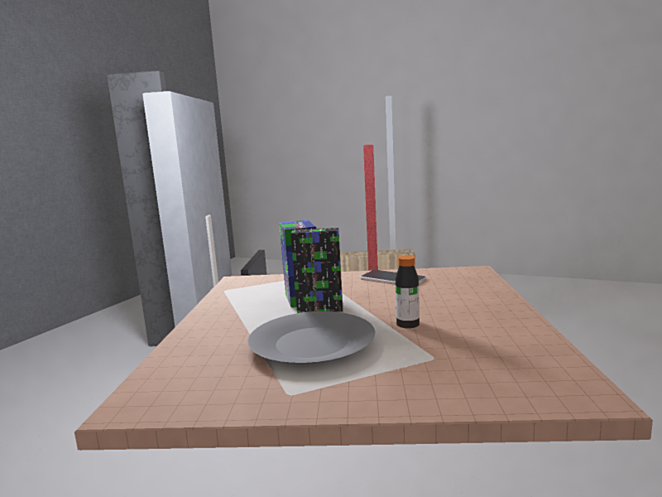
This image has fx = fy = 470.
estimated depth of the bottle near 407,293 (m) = 0.850
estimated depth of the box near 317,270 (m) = 0.948
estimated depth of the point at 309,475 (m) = 1.573
